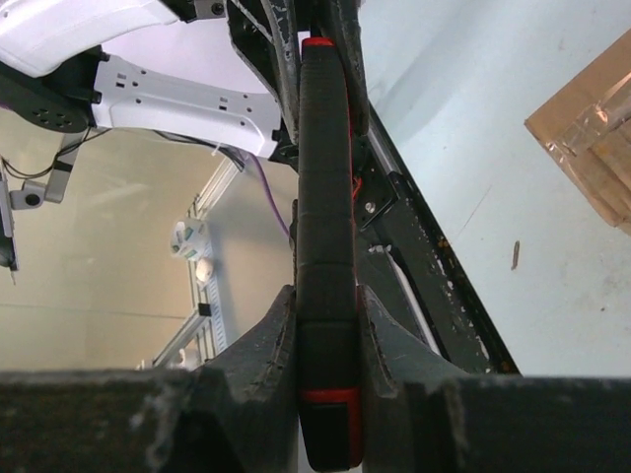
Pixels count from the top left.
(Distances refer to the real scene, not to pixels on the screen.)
**Question:** What is the distance between point x=525, y=203 and point x=491, y=220, measured point to point?
**Answer:** 1.5 inches

**Question:** Say how much deeper point x=48, y=288 sits than point x=604, y=247.
**Answer:** 38.1 inches

**Question:** Compared with point x=491, y=220, is point x=147, y=438 closer to the camera? (yes/no)
**Answer:** yes

**Question:** Determine the distance from point x=147, y=438 to point x=48, y=288.
**Answer:** 59.4 inches

**Question:** Could you tell me how far apart point x=487, y=96 and point x=604, y=247 really are?
**Answer:** 8.3 inches

**Question:** Which has the lower depth value, point x=540, y=182 or point x=487, y=96?
**Answer:** point x=540, y=182

**Question:** How far does point x=525, y=203 lie from the point of view of this shot?
**Answer:** 16.0 inches

